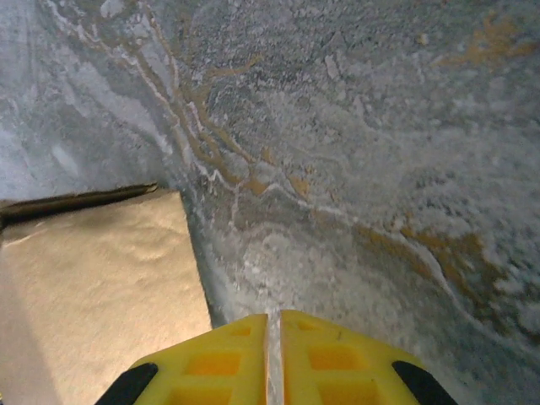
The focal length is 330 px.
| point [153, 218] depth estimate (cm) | 10.7 |
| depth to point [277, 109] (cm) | 8.5 |
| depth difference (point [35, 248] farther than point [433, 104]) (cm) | 2.6 |
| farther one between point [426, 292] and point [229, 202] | point [229, 202] |
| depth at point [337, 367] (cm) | 7.2 |
